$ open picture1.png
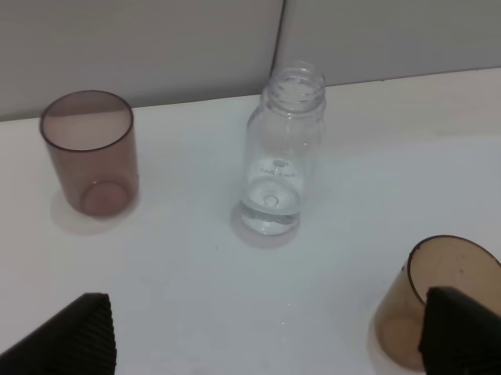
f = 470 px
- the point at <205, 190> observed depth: 462 millimetres.
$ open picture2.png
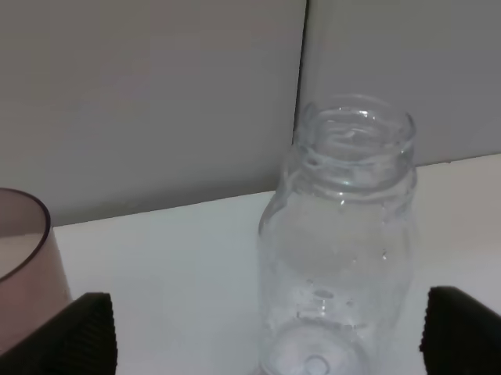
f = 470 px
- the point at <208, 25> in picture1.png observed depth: 495 millimetres.
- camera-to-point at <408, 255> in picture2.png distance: 349 millimetres.
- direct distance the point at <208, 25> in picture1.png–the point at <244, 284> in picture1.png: 270 millimetres.
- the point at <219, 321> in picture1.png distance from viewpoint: 372 millimetres.
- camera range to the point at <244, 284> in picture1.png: 396 millimetres.
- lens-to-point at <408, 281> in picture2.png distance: 327 millimetres.
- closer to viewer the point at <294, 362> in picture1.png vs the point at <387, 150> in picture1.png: The point at <294, 362> in picture1.png.
